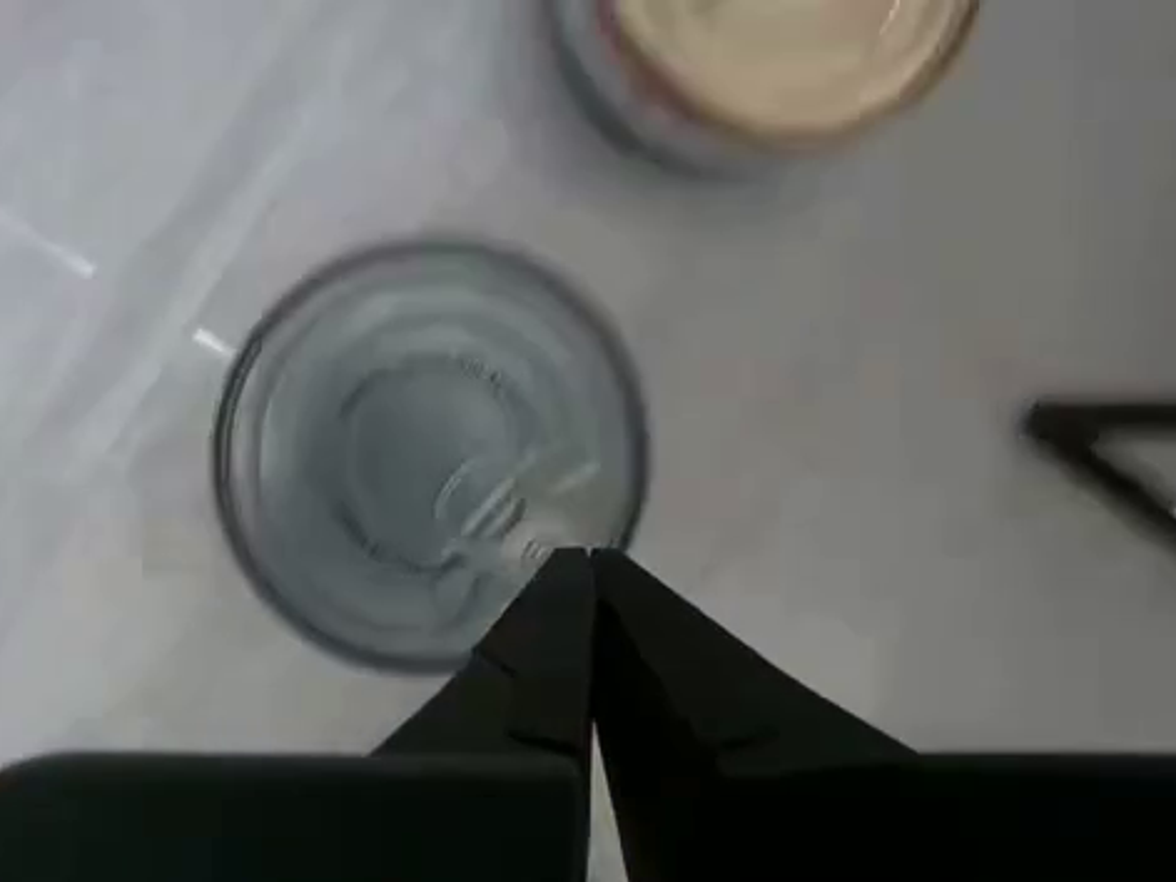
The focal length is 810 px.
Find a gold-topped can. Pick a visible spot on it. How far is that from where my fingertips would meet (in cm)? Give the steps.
Where the fingertips would meet: at (582, 597), depth ≈ 11.0 cm
Gold-topped can: at (781, 63), depth ≈ 15.5 cm
Forward = object depth − fingertip depth = 15.5 − 11.0 = 4.5 cm
Right of the fingertips ≈ 4.3 cm
Down from the fingertips ≈ -9.5 cm
Total distance = √(forward² + right² + down²) = √(4.5² + 4.3² + (-9.5)²) = 11.4 cm
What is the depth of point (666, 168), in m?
0.198
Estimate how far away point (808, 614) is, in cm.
21.8
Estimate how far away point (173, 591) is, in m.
0.183
